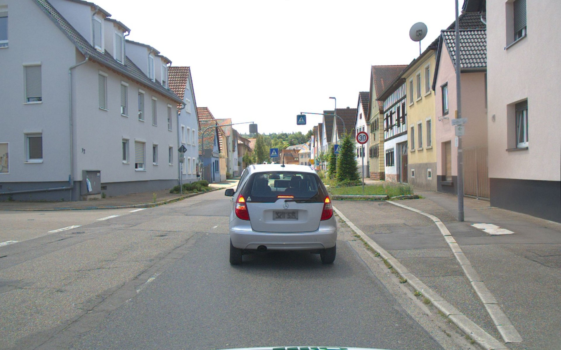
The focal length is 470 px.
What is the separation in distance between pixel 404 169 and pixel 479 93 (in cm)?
1439

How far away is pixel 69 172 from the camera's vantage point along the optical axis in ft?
70.9

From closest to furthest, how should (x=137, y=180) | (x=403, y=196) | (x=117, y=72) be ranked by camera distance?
(x=403, y=196) → (x=117, y=72) → (x=137, y=180)

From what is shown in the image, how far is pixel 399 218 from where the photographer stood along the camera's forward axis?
45.5 ft

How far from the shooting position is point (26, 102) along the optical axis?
22142mm

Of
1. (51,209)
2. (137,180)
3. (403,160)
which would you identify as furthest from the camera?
(403,160)

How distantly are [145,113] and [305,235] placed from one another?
82.5ft

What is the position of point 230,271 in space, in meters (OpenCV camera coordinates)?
(-0.82, 1.43, 7.13)

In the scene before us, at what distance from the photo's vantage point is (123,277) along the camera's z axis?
6663 millimetres

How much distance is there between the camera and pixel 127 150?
2739 centimetres

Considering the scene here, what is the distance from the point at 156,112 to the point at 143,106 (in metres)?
2.59

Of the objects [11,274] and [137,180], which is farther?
[137,180]

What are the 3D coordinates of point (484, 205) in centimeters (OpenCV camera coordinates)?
(641, 102, 1521)

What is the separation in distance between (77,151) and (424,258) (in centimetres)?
1824

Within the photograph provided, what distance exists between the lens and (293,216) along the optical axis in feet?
24.0

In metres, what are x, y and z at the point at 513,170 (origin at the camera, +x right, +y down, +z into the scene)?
(6.44, -0.05, 13.29)

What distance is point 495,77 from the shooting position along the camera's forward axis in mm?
14550

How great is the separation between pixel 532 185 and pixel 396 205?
622 cm

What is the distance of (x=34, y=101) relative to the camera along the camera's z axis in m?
22.4

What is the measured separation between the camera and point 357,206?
18.3 meters

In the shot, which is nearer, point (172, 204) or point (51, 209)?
point (51, 209)

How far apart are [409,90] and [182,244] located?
24681mm

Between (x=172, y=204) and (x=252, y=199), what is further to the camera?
(x=172, y=204)
